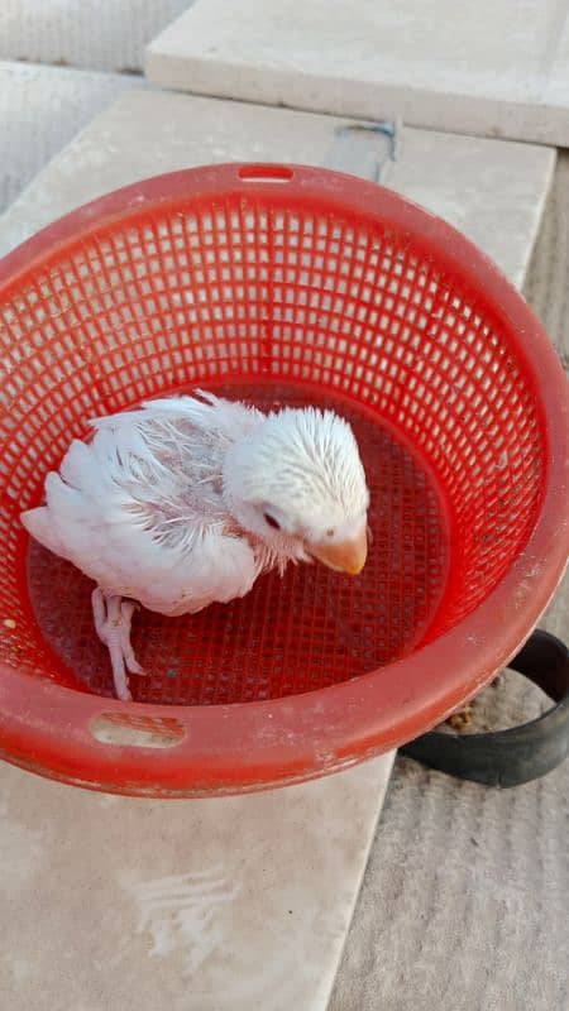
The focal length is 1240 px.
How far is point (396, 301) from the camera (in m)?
0.490
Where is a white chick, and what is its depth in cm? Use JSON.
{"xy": [201, 507], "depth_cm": 42.1}
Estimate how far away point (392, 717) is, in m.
0.340
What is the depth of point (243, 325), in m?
0.519
